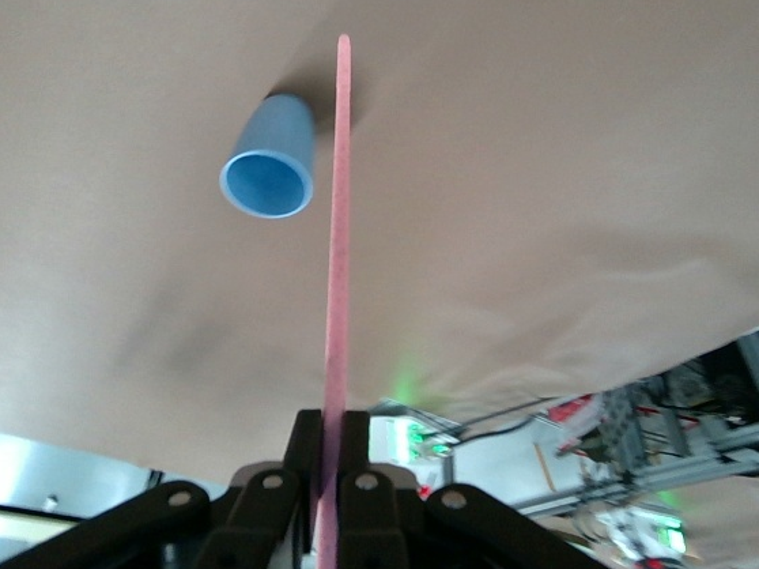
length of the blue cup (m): 0.120
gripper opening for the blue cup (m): 0.071
